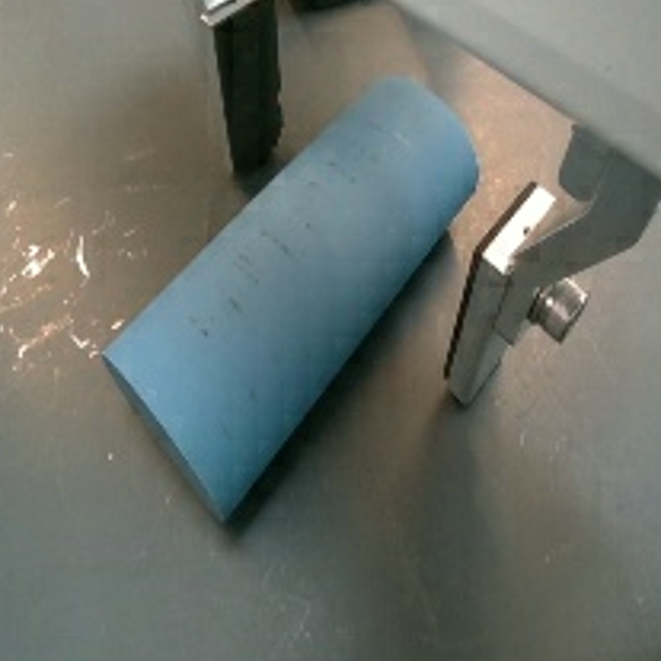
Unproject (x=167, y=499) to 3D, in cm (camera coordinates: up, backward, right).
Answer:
(-3.3, -12.8, -4.2)

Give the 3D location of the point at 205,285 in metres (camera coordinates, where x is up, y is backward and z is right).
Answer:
(0.008, -0.123, -0.031)

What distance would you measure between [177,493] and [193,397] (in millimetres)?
28

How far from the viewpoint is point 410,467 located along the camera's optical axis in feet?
0.429

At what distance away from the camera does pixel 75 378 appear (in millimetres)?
143

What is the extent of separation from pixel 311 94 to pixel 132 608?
153 millimetres

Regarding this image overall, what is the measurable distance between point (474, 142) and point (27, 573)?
17.1cm

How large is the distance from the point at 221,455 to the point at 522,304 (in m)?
0.072

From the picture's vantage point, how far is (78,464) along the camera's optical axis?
132 mm

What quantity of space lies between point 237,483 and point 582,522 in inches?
3.38

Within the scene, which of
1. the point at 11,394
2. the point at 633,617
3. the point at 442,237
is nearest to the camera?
the point at 633,617

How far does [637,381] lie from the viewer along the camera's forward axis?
14.0 cm

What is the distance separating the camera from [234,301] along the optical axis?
12.0cm

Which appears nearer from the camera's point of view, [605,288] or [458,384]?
[458,384]

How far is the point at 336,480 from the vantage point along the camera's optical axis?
0.424 ft

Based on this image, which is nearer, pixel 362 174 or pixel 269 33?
pixel 362 174

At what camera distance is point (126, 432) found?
135mm

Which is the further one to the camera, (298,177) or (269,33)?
(269,33)

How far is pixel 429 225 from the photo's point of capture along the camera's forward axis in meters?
0.148

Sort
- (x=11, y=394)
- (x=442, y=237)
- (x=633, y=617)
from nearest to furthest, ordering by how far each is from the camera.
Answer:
(x=633, y=617) < (x=11, y=394) < (x=442, y=237)

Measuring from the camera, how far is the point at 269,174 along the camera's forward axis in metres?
0.182

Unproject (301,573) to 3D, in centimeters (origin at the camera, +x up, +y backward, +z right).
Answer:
(-4.4, -12.0, -0.7)
